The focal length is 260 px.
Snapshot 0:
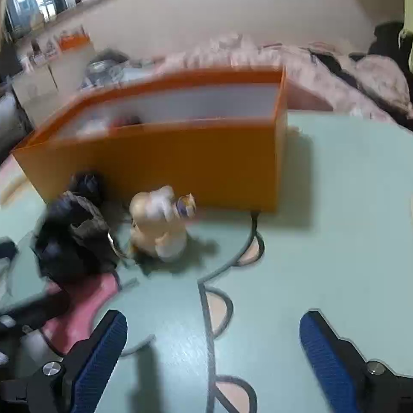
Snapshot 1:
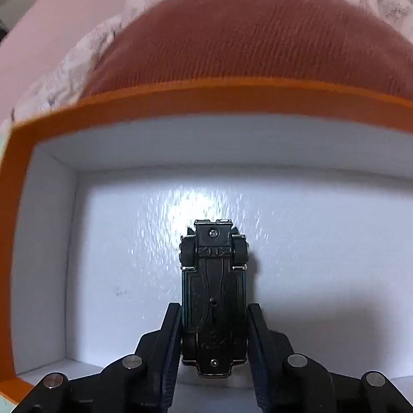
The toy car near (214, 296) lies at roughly 12 centimetres from the camera.
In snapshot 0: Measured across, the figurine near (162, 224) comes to 3 centimetres.
